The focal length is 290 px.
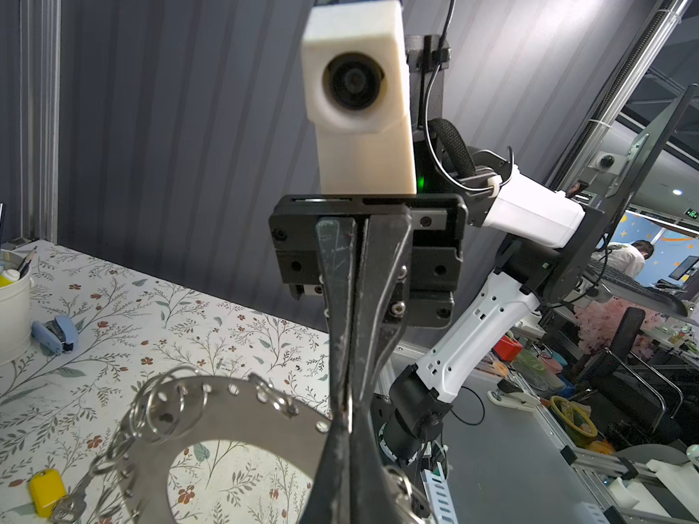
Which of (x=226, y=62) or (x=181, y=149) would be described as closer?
(x=226, y=62)

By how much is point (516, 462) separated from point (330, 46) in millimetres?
770

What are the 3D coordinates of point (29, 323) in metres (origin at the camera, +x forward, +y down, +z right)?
(0.404, 0.080, -0.445)

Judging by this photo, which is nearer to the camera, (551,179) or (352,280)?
(352,280)

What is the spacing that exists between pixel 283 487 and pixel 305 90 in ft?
1.491

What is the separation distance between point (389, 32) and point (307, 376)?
569 millimetres

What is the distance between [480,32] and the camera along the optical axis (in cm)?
55.3

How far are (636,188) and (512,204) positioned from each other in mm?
362

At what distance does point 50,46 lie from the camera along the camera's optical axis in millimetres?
501

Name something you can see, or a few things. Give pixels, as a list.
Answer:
- keyring (240, 420)

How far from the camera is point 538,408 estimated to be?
78.9 centimetres

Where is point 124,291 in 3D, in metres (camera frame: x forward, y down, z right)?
(0.566, 0.054, -0.437)

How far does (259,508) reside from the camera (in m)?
0.363

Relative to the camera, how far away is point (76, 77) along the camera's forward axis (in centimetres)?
53.2

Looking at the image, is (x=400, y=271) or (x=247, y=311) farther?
(x=247, y=311)

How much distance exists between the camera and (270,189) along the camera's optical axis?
635mm

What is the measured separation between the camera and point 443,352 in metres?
0.447

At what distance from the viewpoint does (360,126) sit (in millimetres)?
108
